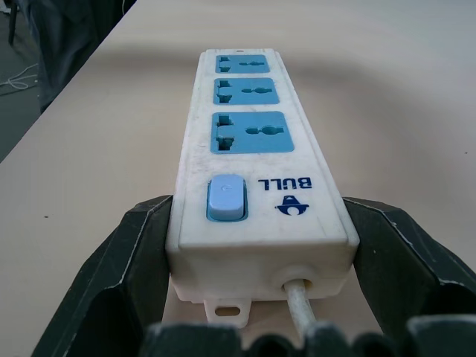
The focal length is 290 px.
Operator: How wide must the gripper open to fit around the blue switch located at (224, 198)? Round it.
Robot: ~1 centimeter.
